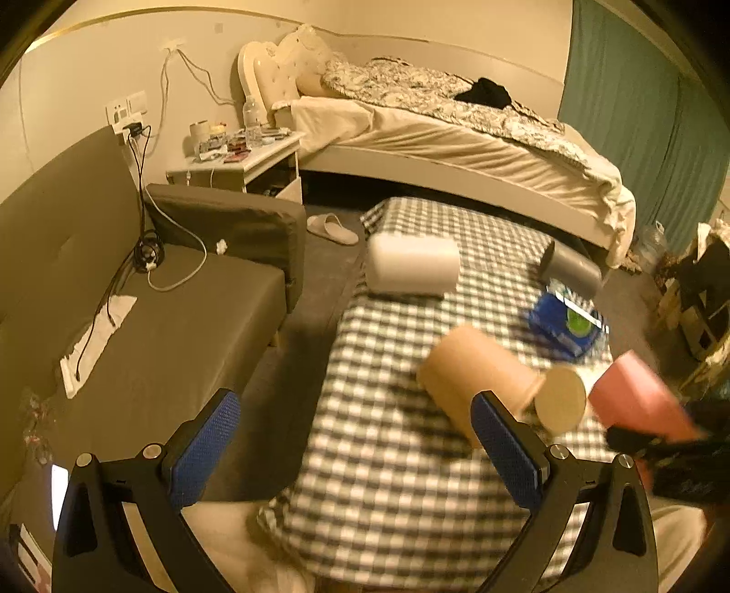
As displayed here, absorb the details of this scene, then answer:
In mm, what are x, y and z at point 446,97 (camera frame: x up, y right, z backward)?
(1278, 549, -1238)

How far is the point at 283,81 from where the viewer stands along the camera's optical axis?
1.068 metres

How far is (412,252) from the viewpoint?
0.295m

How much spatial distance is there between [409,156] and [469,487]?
122.7 centimetres

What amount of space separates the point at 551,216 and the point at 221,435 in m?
1.463

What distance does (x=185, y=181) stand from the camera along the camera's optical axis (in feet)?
2.614

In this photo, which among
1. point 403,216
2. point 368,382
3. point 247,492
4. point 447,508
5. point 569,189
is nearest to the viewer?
point 447,508

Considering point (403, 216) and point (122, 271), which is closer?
point (403, 216)

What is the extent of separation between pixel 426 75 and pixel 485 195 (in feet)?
3.130

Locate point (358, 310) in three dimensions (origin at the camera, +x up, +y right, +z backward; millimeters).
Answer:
(2, 5, -319)

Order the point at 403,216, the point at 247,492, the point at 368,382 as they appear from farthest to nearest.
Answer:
the point at 247,492, the point at 403,216, the point at 368,382

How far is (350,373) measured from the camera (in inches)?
10.52

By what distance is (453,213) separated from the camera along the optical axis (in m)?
0.484

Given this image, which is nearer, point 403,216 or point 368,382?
point 368,382

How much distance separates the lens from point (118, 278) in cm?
58.3

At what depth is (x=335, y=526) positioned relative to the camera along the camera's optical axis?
0.570 feet

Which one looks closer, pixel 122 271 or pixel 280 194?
pixel 122 271

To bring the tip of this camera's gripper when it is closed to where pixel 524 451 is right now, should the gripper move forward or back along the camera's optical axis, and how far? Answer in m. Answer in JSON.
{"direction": "back", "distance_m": 0.065}

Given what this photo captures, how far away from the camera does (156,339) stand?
19.95 inches

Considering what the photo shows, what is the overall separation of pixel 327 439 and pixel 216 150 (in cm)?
100.6

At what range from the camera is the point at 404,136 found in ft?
3.399

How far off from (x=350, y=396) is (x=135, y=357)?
521 millimetres

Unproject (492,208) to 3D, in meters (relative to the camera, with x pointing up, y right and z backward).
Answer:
(0.549, 0.733, -1.285)

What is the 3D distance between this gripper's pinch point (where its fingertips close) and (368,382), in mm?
135

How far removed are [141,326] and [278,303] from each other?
14.21 inches

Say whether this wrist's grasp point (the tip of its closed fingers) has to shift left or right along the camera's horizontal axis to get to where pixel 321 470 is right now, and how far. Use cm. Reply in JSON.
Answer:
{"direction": "left", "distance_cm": 2.7}

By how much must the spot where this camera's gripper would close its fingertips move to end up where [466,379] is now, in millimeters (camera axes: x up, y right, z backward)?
(-15, 85, -64)
